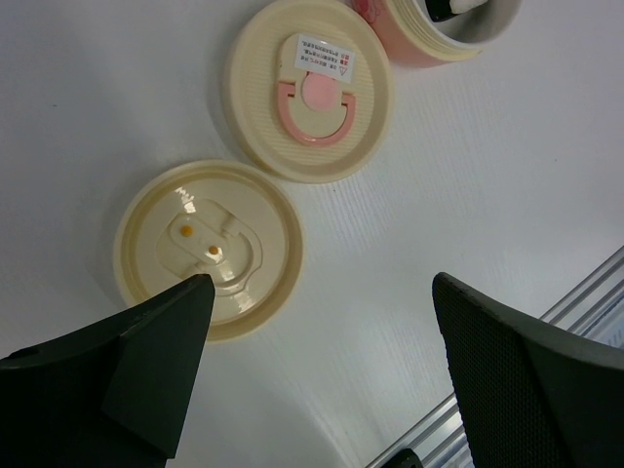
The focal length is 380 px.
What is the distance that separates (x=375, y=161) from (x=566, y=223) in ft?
0.831

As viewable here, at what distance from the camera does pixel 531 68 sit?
339 millimetres

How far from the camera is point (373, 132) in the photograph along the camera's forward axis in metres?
0.266

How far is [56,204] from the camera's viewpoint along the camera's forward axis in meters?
0.208

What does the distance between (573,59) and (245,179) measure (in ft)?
1.121

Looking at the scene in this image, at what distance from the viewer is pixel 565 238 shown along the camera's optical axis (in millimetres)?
406

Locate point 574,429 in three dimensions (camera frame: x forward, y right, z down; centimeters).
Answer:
(6.5, 4.5, 3.4)

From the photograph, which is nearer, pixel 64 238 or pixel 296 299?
pixel 64 238

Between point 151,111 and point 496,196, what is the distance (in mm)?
295

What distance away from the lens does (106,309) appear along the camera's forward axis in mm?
228

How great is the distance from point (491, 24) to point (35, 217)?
0.311 metres

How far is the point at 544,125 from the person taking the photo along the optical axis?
0.359m

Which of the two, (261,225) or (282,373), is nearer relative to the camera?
(261,225)

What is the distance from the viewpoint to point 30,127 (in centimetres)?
19.7

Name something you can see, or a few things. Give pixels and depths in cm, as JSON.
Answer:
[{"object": "pink handle", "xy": [286, 109], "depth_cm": 23.6}]

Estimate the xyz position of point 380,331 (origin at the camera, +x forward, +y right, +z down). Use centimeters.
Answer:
(32.1, 5.4, 8.1)

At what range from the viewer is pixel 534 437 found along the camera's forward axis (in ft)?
0.255

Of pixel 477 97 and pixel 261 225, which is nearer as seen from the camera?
pixel 261 225
